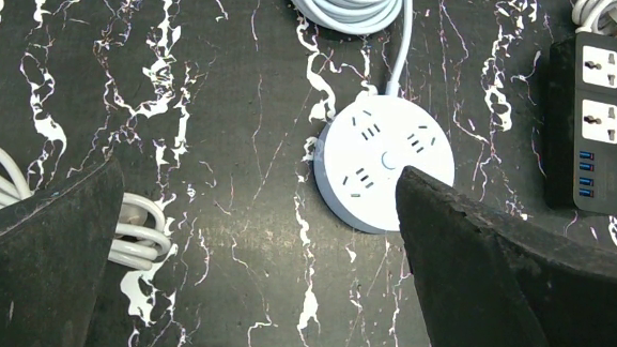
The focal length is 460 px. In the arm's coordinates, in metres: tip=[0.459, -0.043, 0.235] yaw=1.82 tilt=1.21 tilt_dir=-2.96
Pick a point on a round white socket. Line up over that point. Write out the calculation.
Round white socket: at (385, 162)
Spot straight below the gripper: (211, 232)
Offset right in the image ≈ 0.131 m
Offset up in the image ≈ 0.052 m
Image right, in the arm's axes = (cos(yaw), sin(yaw)) = (cos(1.82), sin(1.82)) = (-0.247, 0.969)
Image up, in the arm's axes = (-sin(yaw), cos(yaw)) = (-0.969, -0.247)
Move = offset right · image right + offset up · image up = 0.131 · (-0.247, 0.969) + 0.052 · (-0.969, -0.247) = (-0.083, 0.114) m
Target = tip + move = (0.459, -0.043) + (-0.083, 0.114) = (0.376, 0.071) m
Distance to move = √((-0.083)² + 0.114²) = 0.141 m
Lined up before the move (within 0.02 m)? 0.141 ≥ 0.02, so no
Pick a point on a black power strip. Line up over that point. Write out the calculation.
Black power strip: at (597, 119)
Spot straight below the gripper: (211, 232)
Offset right in the image ≈ 0.322 m
Offset up in the image ≈ 0.093 m
Image right, in the arm's axes = (cos(yaw), sin(yaw)) = (cos(1.82), sin(1.82)) = (-0.247, 0.969)
Image up, in the arm's axes = (-sin(yaw), cos(yaw)) = (-0.969, -0.247)
Move = offset right · image right + offset up · image up = 0.322 · (-0.247, 0.969) + 0.093 · (-0.969, -0.247) = (-0.170, 0.289) m
Target = tip + move = (0.459, -0.043) + (-0.170, 0.289) = (0.289, 0.246) m
Distance to move = √((-0.170)² + 0.289²) = 0.335 m
Lined up before the move (within 0.02 m)? 0.335 ≥ 0.02, so no
